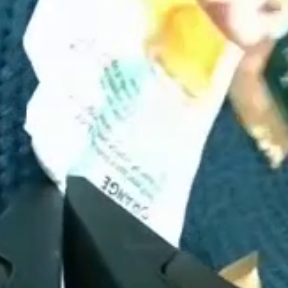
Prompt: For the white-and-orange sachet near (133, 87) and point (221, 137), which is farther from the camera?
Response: point (221, 137)

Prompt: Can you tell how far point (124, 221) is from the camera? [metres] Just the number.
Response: 0.087

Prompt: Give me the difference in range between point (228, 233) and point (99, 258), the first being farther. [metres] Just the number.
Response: 0.085

